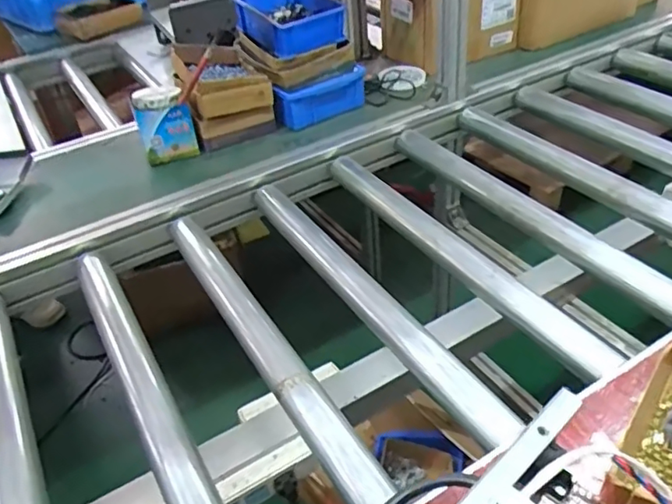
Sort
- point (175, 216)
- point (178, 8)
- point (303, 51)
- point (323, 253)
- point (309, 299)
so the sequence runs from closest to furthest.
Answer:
point (323, 253), point (175, 216), point (303, 51), point (178, 8), point (309, 299)

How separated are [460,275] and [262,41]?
0.591 m

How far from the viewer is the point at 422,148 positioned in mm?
1061

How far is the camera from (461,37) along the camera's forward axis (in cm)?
106.9

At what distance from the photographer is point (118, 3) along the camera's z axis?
1742 millimetres

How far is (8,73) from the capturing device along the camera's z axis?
1.386 metres

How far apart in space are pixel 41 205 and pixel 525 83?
39.34 inches

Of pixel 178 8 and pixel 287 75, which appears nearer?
pixel 287 75

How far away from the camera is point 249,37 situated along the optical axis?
43.41 inches

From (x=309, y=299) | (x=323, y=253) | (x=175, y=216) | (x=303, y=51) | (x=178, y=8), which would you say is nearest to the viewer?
(x=323, y=253)

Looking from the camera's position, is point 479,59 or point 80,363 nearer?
point 479,59

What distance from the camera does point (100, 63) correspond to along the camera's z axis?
1.752 m

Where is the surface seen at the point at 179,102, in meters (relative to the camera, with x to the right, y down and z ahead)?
(-0.266, -0.254, 0.999)

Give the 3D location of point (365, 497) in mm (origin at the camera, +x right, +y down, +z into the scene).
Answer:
(28, 233, 557)

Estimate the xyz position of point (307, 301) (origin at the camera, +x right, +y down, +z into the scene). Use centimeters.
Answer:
(-8.4, 14.5, 172.1)

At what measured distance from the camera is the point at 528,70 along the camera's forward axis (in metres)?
1.253

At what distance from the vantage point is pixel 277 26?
3.280 ft

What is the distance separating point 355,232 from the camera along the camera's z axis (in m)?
1.968

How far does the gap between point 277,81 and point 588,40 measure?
0.755 m

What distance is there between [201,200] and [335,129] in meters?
0.332

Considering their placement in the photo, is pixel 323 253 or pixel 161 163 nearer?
pixel 323 253

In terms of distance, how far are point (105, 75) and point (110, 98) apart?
10.2cm

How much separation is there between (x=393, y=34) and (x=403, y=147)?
392 millimetres
